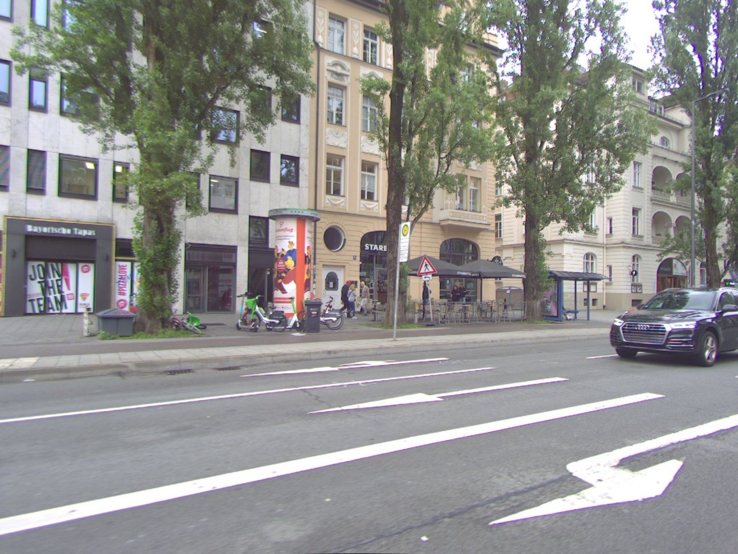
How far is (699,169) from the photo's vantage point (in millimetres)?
33981

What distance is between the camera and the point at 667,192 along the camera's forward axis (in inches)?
1691

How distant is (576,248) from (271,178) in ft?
86.3

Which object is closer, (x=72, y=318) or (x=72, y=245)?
(x=72, y=318)

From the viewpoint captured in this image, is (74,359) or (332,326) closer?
(74,359)

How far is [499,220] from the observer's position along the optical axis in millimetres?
43478

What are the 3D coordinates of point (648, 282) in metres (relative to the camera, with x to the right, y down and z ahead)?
(24.94, 0.50, 41.10)

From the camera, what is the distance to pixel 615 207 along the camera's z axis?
3890 cm

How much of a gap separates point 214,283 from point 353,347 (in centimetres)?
1736

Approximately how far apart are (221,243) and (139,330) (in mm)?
10087

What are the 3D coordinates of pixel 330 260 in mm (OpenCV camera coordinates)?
(-2209, -908, 25755)

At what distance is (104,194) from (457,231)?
68.2 feet

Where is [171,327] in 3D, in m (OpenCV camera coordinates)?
(-6.11, 1.49, 13.92)

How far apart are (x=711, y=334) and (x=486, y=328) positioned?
7.63 meters

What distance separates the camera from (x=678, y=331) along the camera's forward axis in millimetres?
9935

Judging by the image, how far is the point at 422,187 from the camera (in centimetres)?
1804

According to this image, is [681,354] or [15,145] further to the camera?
[15,145]

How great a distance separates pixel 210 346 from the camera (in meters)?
10.7

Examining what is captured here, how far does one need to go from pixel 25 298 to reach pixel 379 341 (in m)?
16.1

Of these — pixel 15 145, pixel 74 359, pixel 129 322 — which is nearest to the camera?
pixel 74 359

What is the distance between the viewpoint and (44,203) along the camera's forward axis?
18702 mm

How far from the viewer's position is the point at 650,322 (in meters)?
10.4

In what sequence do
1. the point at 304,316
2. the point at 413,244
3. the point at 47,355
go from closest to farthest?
the point at 47,355 → the point at 304,316 → the point at 413,244
